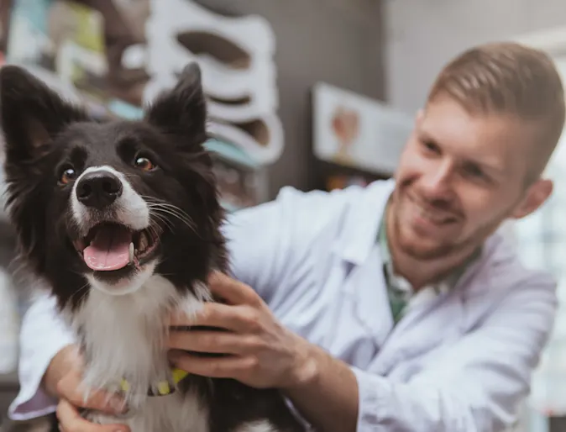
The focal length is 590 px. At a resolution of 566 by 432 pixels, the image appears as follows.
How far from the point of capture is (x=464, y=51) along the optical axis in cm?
102

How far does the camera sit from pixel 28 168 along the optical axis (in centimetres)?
72

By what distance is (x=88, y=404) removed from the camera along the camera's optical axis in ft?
2.39

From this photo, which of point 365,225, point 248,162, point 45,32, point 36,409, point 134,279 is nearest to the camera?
point 134,279

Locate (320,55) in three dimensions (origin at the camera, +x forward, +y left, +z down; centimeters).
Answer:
(151, -10, -41)

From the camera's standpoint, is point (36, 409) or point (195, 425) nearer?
point (195, 425)

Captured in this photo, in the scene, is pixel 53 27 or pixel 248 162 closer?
pixel 53 27

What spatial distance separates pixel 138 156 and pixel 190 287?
0.17 meters

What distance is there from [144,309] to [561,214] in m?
0.89

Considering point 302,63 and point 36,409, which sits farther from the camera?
point 302,63

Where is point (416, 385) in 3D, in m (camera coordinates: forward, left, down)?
(0.85, -0.19, 0.24)

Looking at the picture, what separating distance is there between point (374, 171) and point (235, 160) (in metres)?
0.34

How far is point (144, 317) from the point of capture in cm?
73

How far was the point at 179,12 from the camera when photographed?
4.98ft

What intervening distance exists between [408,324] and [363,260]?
0.42 feet

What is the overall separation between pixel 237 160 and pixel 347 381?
2.56 ft

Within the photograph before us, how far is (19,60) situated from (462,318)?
3.14 feet

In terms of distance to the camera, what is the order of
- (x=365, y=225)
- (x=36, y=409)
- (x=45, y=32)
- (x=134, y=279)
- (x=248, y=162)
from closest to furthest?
1. (x=134, y=279)
2. (x=36, y=409)
3. (x=365, y=225)
4. (x=45, y=32)
5. (x=248, y=162)

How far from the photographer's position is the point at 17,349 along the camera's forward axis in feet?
3.86

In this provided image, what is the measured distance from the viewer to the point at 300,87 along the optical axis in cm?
159

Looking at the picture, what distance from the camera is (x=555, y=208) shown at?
3.94 feet

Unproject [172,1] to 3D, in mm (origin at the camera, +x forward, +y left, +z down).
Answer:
(1493, 279, -541)

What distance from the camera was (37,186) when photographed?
27.8 inches
